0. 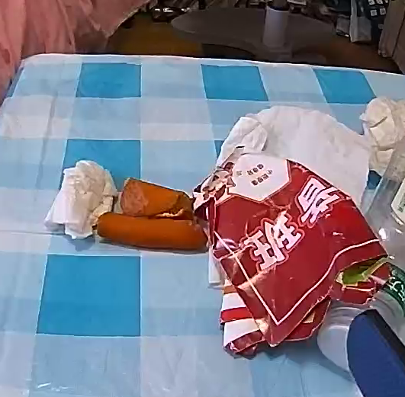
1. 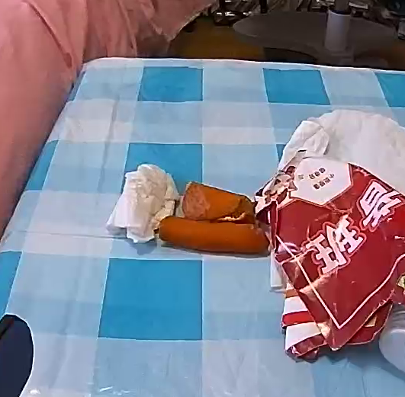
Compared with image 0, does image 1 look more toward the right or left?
left
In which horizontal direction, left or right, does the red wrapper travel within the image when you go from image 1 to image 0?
left
